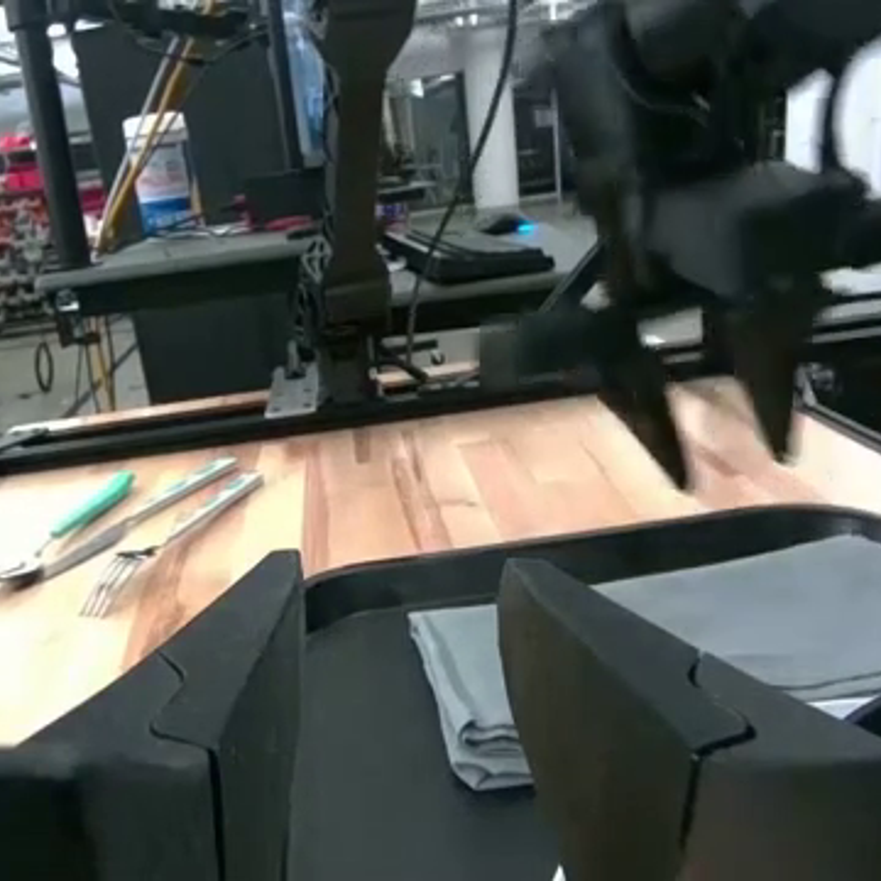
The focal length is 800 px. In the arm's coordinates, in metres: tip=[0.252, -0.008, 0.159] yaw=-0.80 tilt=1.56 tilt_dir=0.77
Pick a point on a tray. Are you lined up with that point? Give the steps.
Tray: pixel (390, 821)
Where the gripper would land if lowered straight down: below the image
Offset right in the image ≈ -0.014 m
Offset up in the image ≈ 0.139 m
Image right, in the arm's axes = (cos(yaw), sin(yaw)) = (cos(-0.80), sin(-0.80)) = (0.697, -0.717)
Image up, in the arm's axes = (-sin(yaw), cos(yaw)) = (0.717, 0.697)
Move = offset right × image right + offset up × image up = -0.014 × (0.697, -0.717) + 0.139 × (0.717, 0.697) = (0.090, 0.107) m
Target = tip + move = (0.252, -0.008) + (0.090, 0.107) = (0.342, 0.099) m
Length of the move = √(0.090² + 0.107²) = 0.140 m
Lined up (within 0.02 m)? 0.140 ≥ 0.02, so no
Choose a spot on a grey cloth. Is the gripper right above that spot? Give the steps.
Grey cloth: pixel (825, 615)
Where the gripper would land if lowered straight down: below the image
Offset right in the image ≈ 0.196 m
Offset up in the image ≈ 0.217 m
Image right, in the arm's axes = (cos(yaw), sin(yaw)) = (cos(-0.80), sin(-0.80)) = (0.697, -0.717)
Image up, in the arm's axes = (-sin(yaw), cos(yaw)) = (0.717, 0.697)
Move = offset right × image right + offset up × image up = 0.196 × (0.697, -0.717) + 0.217 × (0.717, 0.697) = (0.292, 0.011) m
Target = tip + move = (0.252, -0.008) + (0.292, 0.011) = (0.544, 0.003) m
Length of the move = √(0.292² + 0.011²) = 0.292 m
Lined up (within 0.02 m)? 0.292 ≥ 0.02, so no
